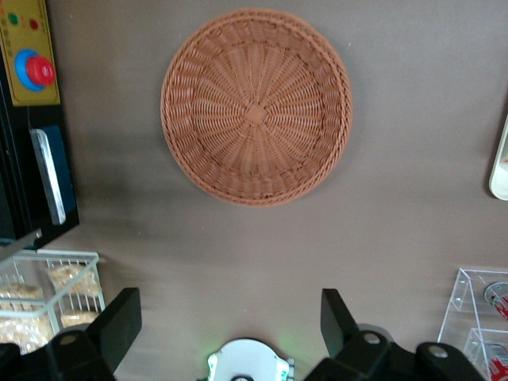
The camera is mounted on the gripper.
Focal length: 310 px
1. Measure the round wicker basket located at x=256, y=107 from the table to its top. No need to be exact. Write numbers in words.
six centimetres
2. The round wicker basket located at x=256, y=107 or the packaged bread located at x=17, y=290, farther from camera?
the packaged bread
